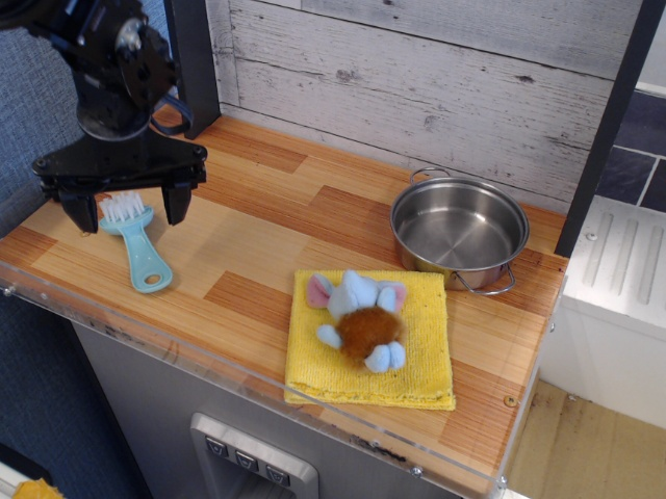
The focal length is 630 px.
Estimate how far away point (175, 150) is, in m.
0.400
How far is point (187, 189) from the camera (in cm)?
41.1
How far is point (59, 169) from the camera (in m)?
0.378
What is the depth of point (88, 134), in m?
0.343
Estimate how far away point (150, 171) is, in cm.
39.0
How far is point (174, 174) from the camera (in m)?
0.407
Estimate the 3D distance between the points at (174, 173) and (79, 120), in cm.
7.5
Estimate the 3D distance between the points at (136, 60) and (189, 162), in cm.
10.2
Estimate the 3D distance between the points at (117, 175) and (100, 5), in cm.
13.5
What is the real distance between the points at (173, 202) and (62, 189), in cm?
6.8
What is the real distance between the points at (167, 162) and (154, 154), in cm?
1.0
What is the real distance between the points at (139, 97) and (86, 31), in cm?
6.0
